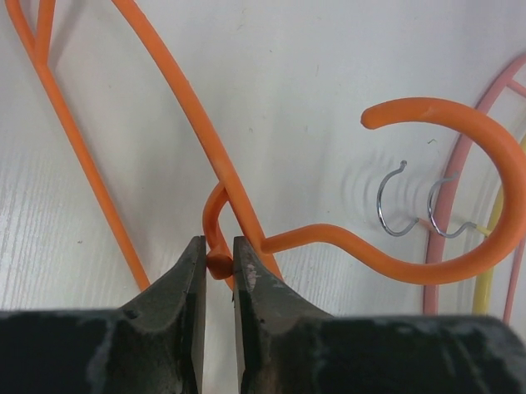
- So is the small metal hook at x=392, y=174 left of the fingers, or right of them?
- Right.
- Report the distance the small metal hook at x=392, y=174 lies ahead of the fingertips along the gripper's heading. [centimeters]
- ~11.1 centimeters.
